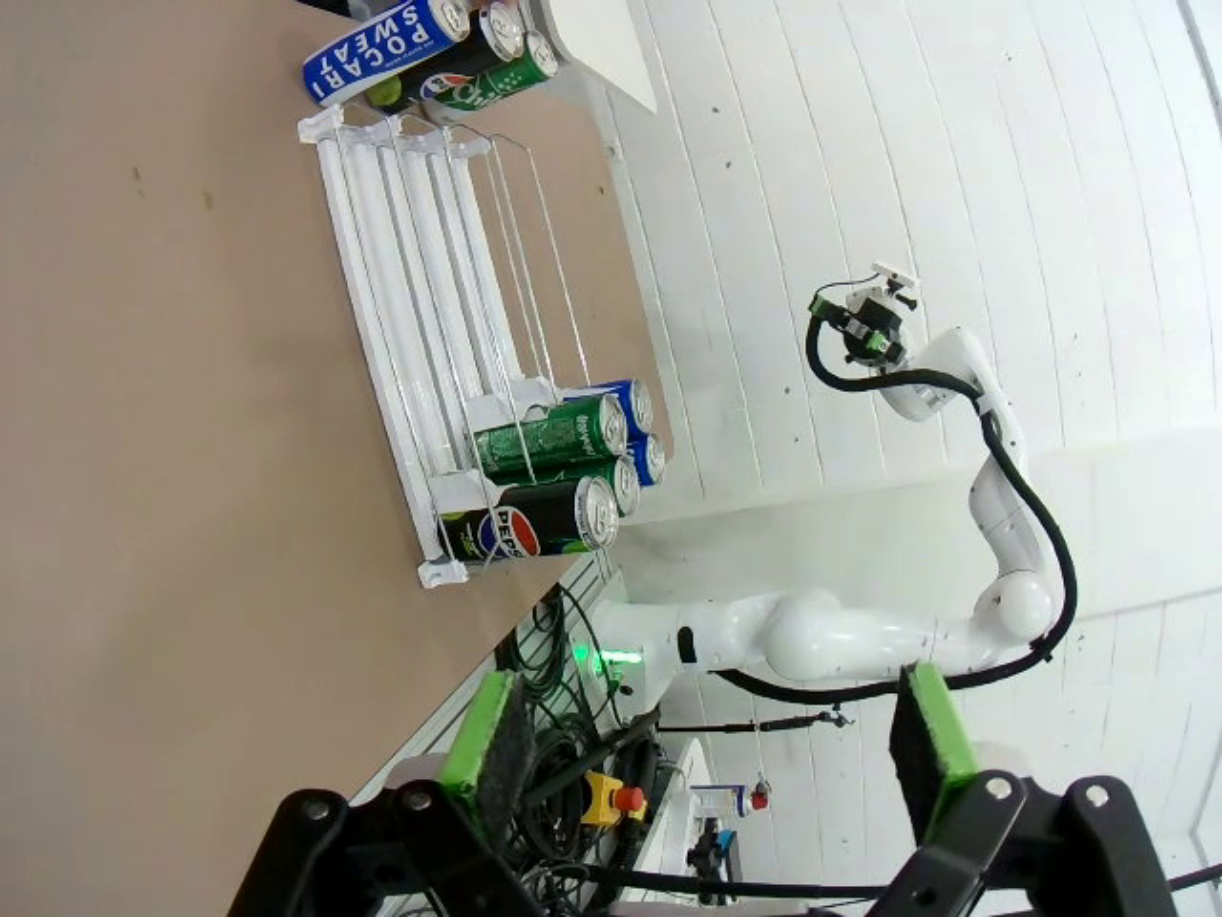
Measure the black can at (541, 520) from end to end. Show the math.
Physical size ~ 13.6 cm
Edge pixels: (444, 534), (616, 510)
Size in pixels = sqrt((616 - 444)**2 + (534 - 510)**2) = 174 px
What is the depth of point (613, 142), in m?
1.973
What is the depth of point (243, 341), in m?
0.393
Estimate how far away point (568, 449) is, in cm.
55.3
